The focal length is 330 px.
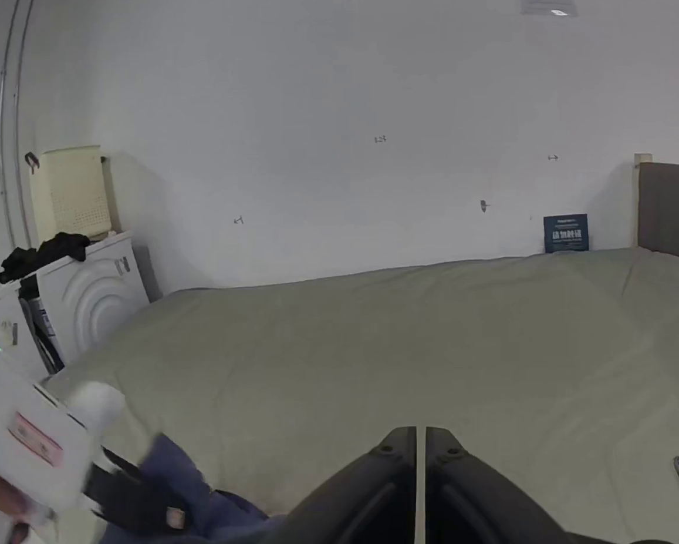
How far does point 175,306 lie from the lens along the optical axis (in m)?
1.273

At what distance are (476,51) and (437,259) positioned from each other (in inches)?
30.64

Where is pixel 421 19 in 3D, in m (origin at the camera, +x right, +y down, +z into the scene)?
(0.229, -0.900, 0.946)

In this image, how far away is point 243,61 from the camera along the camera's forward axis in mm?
1178

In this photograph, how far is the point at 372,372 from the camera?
57.5 centimetres

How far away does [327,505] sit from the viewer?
0.065 m

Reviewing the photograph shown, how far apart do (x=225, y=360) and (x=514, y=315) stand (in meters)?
0.658

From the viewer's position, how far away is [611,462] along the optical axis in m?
0.249

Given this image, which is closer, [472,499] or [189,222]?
[472,499]

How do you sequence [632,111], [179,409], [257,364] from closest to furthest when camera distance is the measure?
[179,409] → [257,364] → [632,111]

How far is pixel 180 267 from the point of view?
1563mm

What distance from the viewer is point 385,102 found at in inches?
42.47

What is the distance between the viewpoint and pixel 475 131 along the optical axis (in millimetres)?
1017

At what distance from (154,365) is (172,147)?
1.032 m

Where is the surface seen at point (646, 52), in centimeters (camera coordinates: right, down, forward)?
(106.6, -87.6, 68.7)

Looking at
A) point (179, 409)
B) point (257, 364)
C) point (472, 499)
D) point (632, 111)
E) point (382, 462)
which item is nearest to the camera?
point (472, 499)

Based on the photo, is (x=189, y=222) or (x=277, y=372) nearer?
(x=277, y=372)

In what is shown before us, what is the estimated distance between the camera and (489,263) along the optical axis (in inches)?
39.45

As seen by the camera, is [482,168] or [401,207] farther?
[401,207]

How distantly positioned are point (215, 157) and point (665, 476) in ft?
5.288

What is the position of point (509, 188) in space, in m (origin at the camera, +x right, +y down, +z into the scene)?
(0.580, -0.302, 1.038)

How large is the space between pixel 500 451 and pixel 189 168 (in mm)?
1530

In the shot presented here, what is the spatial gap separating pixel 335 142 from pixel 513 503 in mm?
1236
